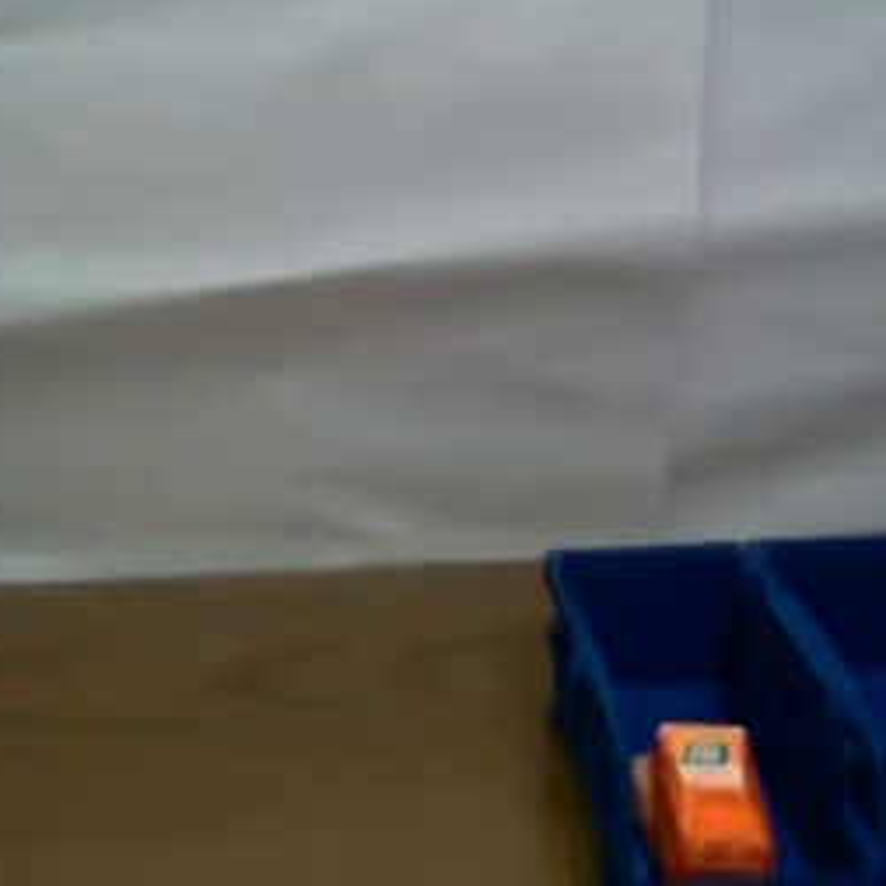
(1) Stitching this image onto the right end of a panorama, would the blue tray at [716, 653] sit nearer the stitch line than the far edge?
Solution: no
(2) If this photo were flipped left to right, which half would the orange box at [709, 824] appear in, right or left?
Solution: left
